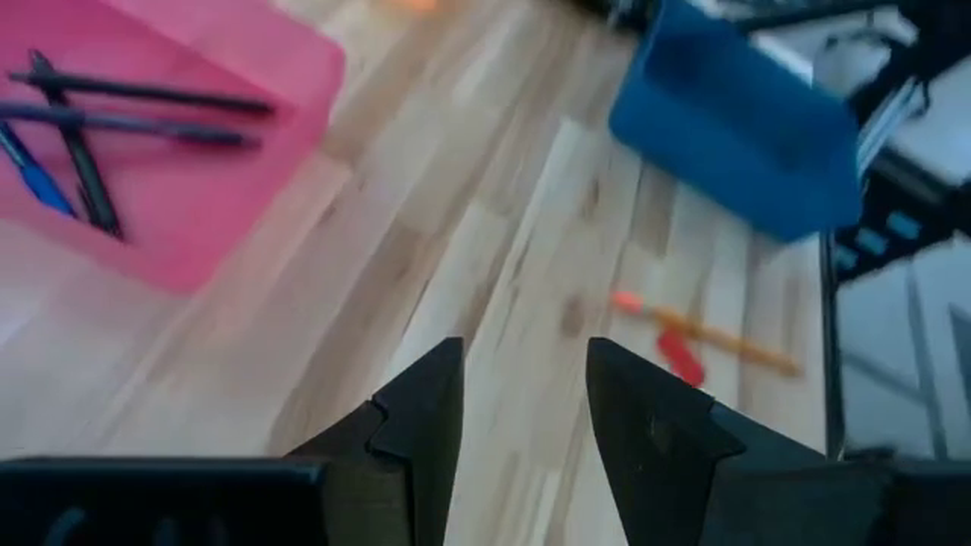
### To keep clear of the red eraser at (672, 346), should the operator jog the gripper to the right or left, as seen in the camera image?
left

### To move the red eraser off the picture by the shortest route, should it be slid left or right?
right

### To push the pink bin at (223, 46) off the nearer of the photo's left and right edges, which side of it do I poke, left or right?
right

